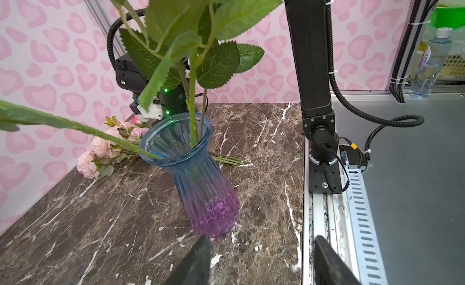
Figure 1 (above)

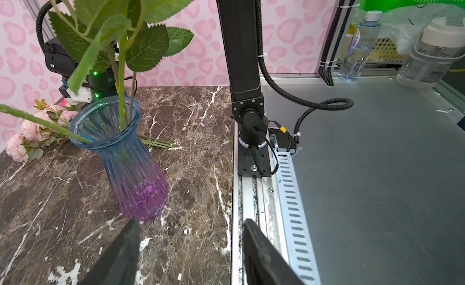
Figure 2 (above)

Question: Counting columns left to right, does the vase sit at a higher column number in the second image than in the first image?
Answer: no

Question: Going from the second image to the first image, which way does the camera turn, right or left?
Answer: left

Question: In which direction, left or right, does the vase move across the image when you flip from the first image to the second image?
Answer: left

